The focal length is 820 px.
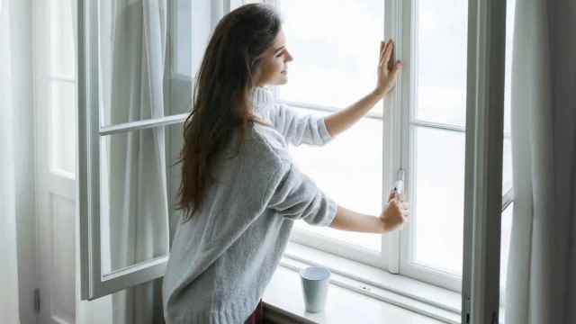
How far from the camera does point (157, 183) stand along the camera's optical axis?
7.59 ft

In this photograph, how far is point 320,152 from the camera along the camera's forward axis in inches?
103

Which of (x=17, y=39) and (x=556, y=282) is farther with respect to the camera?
(x=17, y=39)

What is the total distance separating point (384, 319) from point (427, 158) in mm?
453

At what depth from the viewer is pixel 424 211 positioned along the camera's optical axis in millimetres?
2309

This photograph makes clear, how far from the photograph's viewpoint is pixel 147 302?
246 centimetres

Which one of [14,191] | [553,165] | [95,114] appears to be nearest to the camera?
[553,165]

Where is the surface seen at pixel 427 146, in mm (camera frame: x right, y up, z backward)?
(386, 43, -2258)

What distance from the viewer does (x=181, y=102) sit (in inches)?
91.9

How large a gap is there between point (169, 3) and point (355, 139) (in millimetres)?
679

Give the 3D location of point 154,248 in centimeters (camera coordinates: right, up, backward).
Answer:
(-38, -25, -235)

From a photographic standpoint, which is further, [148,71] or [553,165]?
[148,71]

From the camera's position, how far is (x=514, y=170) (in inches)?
67.7

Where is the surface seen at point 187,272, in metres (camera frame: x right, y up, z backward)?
(-0.25, -0.27, -2.01)

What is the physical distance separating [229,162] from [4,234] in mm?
1211

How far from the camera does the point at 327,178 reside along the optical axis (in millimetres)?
2596

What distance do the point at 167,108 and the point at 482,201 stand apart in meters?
1.11

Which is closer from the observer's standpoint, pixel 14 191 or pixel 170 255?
pixel 170 255

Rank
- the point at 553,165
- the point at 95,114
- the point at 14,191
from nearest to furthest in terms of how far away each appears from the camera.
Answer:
the point at 553,165
the point at 95,114
the point at 14,191

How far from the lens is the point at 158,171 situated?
2.30 meters

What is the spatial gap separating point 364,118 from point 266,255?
585 mm

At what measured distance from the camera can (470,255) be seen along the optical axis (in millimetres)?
1494

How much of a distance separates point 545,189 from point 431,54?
0.63 m
